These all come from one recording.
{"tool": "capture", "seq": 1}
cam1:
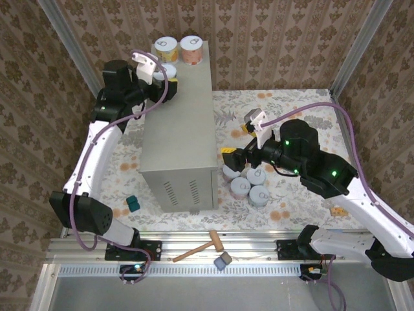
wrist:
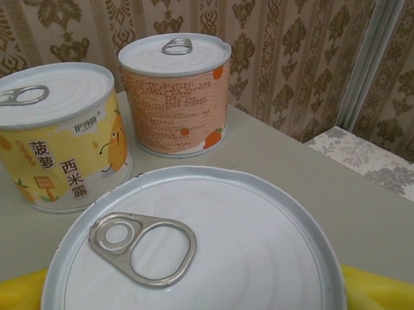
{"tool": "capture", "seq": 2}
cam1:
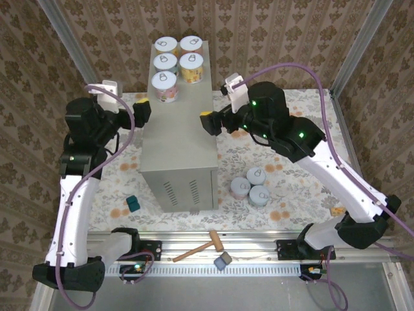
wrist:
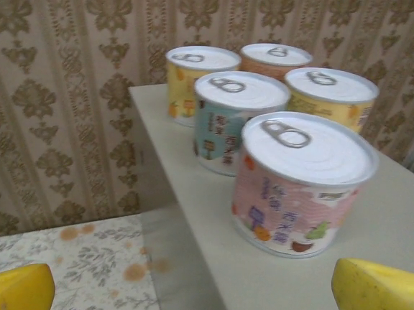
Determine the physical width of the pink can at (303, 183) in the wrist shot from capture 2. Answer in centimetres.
About 6.5 centimetres

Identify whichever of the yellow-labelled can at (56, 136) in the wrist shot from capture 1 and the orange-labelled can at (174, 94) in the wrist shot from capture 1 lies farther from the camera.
The orange-labelled can

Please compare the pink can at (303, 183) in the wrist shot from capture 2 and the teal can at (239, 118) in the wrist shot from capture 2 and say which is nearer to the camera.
The pink can

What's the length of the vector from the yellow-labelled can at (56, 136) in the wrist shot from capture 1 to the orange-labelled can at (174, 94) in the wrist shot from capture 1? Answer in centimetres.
About 7.1 centimetres

